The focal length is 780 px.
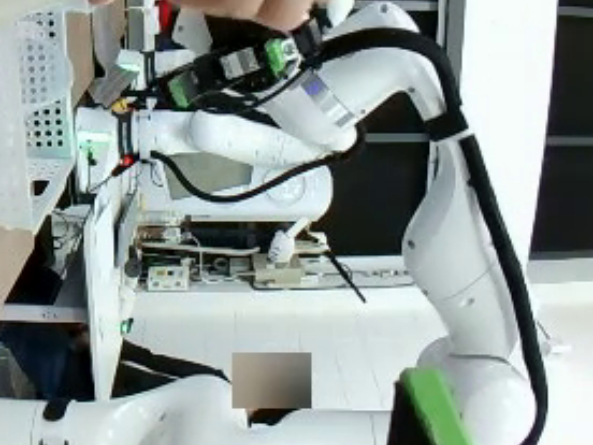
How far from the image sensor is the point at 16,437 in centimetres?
80.9

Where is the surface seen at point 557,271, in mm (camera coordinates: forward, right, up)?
(5292, 1849, -358)

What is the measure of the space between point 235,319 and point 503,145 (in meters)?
1.96

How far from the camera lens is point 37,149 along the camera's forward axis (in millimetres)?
791

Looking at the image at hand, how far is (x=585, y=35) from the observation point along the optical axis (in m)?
4.61

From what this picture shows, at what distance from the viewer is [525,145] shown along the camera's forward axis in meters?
4.70

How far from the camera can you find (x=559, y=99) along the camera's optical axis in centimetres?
478.5

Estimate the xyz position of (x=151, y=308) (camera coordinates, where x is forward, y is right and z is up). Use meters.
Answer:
(4.766, -0.893, -0.541)

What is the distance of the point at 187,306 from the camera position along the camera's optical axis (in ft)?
15.84

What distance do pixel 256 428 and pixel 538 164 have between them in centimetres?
428.6

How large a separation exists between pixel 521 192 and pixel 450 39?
109.0 centimetres

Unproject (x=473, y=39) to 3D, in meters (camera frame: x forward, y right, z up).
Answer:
(4.351, 1.045, 1.035)

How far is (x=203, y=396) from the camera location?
898 millimetres

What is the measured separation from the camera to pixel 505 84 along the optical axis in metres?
4.50

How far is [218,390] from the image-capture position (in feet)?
3.03
